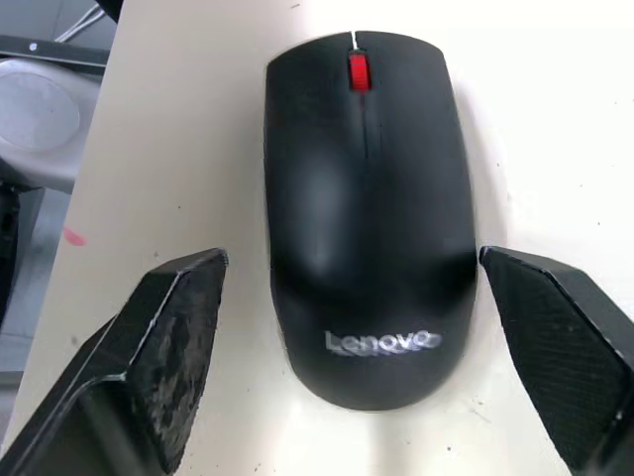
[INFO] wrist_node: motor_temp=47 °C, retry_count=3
Query: In the actual world, the spot at x=88, y=225 is how far from the point seen at x=369, y=213, in cm? Return JSON.
Result: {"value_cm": 9.7}
Query: does the camera sit more than 7cm from the point seen at x=369, y=213
Return JSON.
Result: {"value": true}
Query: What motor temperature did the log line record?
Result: 47 °C
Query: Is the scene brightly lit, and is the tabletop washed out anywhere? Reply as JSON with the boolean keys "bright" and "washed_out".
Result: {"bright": true, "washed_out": true}
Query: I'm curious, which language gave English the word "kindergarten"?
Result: German
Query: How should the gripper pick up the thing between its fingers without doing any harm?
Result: Close gently on both sides and lift it straight up, avoiding pressure on the buttons and wheel.
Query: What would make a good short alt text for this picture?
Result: Gripper fingers around a computer mouse
